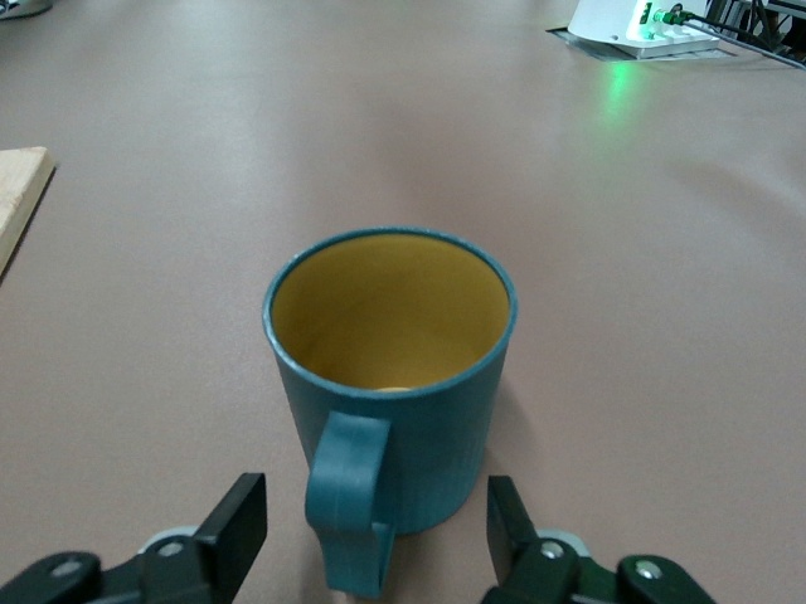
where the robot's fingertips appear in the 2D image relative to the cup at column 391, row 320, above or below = below
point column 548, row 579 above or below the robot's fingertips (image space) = below
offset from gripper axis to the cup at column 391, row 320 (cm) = 0.4 to the right / 5.3 up
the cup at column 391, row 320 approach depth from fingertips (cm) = 4.6
